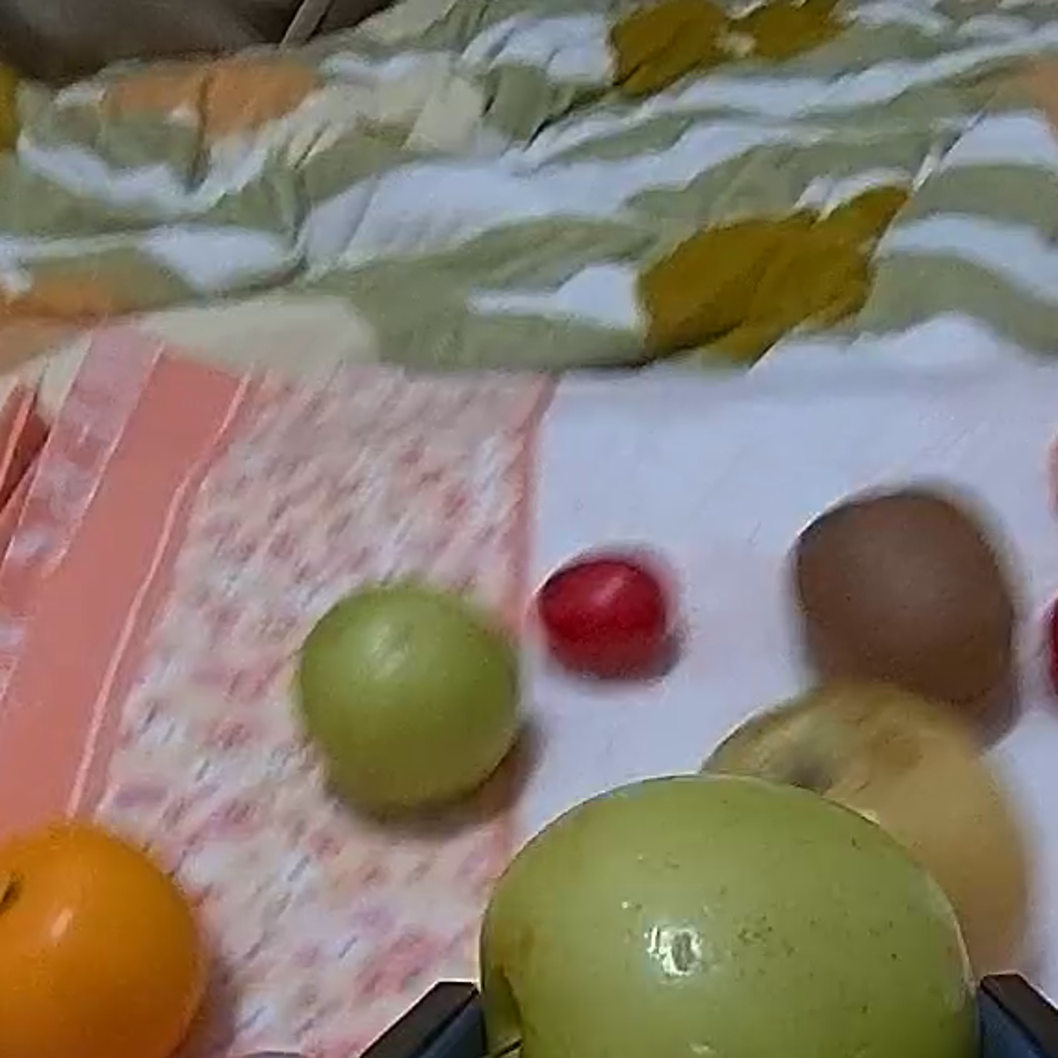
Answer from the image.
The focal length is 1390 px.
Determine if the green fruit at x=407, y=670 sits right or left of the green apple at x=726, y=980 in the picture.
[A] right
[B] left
[B]
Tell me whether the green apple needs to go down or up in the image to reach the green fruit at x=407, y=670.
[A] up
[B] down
[A]
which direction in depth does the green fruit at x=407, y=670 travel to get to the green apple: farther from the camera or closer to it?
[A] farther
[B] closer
[B]
